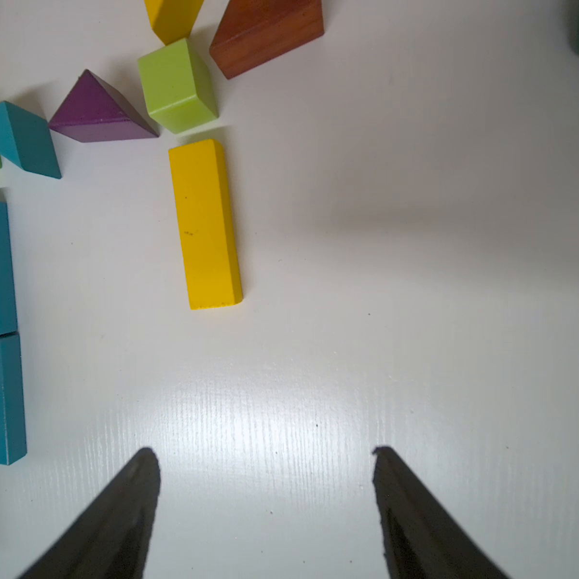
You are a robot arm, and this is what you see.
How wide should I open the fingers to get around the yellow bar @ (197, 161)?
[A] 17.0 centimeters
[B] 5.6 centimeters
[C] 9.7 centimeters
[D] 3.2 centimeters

D

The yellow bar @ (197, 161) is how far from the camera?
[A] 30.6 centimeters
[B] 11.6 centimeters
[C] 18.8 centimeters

C

